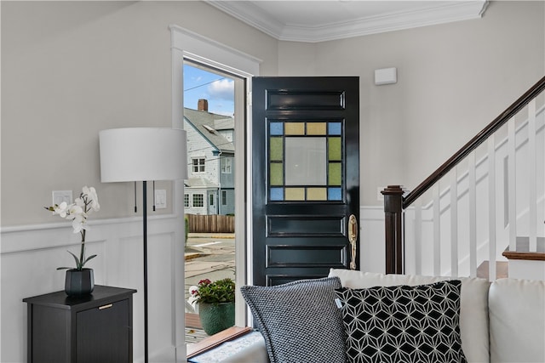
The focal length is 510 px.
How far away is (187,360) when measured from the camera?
11.5 feet

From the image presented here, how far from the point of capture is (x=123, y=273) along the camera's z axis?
2.92m

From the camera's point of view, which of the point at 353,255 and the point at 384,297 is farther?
the point at 353,255

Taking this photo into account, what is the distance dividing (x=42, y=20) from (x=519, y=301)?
2476 mm

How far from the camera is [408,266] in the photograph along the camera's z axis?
4.31 m

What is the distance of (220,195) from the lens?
4.46 metres

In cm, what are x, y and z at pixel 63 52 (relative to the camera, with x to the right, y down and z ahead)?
(-106, -66, 261)

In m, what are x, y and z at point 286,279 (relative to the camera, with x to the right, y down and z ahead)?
(0.11, 0.77, 4.03)

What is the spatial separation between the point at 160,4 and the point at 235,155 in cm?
149

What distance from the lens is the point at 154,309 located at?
316 cm

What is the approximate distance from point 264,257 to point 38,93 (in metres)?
2.16

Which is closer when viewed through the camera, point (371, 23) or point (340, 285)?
point (340, 285)

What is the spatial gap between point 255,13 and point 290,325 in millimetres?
2893

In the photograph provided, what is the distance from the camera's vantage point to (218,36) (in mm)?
3783

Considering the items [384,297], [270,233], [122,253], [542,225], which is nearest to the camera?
[384,297]

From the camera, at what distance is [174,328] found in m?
3.31

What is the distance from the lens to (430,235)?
4.18 meters

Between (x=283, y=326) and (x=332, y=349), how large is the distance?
20 centimetres

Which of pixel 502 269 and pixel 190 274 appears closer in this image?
pixel 502 269

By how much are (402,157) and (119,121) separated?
2.42 m

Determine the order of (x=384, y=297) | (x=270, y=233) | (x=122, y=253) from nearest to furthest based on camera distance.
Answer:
1. (x=384, y=297)
2. (x=122, y=253)
3. (x=270, y=233)

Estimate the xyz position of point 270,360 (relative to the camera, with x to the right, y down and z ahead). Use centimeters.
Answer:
(-1, 68, 194)

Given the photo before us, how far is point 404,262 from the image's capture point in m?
3.30
